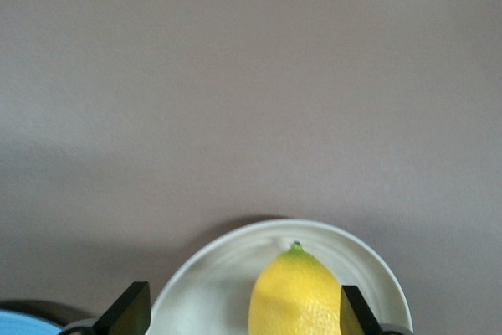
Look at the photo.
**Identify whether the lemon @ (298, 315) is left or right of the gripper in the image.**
Right

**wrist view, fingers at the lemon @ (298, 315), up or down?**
Down

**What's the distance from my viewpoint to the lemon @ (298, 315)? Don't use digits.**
Eighteen centimetres

